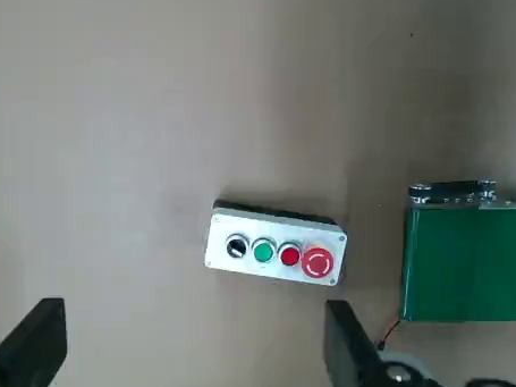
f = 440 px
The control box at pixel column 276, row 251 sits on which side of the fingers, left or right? right
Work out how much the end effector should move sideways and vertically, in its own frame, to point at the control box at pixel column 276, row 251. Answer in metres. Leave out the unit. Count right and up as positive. 0.069, -0.105
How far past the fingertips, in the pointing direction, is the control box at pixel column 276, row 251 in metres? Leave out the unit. 0.378
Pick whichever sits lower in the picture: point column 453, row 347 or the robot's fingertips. point column 453, row 347
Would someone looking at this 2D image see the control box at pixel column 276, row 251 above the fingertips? yes
